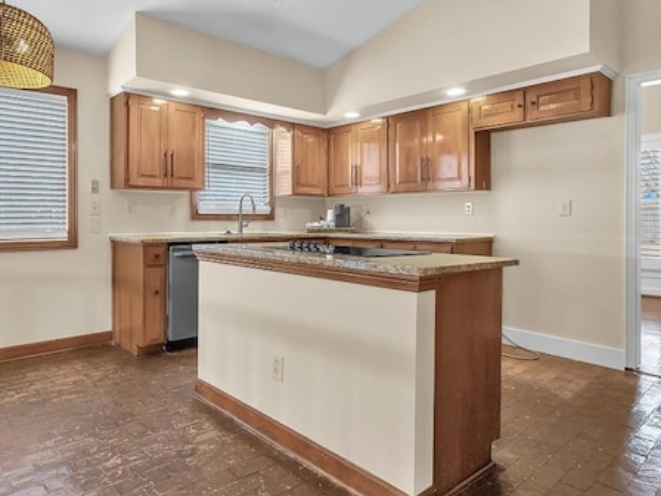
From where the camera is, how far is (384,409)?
1833 mm

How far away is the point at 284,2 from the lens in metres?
3.81

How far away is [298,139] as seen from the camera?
5.24 metres

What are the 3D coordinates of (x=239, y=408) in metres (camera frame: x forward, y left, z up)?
(2.57, 0.50, -0.87)

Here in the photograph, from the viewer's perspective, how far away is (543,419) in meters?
2.68

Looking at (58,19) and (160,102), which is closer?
(58,19)

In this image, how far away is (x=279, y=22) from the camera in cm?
406

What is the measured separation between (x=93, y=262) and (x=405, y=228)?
305 cm

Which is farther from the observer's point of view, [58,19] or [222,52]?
[222,52]

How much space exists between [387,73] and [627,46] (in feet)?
6.10

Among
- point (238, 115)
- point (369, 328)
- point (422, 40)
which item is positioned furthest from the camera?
point (238, 115)

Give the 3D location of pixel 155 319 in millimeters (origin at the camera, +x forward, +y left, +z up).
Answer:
(3818, 1429, -582)

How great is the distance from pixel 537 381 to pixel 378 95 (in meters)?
2.79

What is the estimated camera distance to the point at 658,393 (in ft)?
10.2

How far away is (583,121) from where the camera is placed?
12.2ft

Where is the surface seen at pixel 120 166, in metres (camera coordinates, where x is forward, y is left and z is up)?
(3.99, 1.81, 0.70)

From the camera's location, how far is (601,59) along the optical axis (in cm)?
331

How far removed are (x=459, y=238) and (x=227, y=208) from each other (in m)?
2.37

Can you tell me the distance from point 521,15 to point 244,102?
2.44 m

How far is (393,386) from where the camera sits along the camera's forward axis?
5.90 ft

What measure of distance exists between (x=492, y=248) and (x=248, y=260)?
8.71 ft

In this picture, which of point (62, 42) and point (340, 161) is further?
point (340, 161)

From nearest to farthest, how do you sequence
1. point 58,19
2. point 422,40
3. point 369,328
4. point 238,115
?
point 369,328
point 58,19
point 422,40
point 238,115
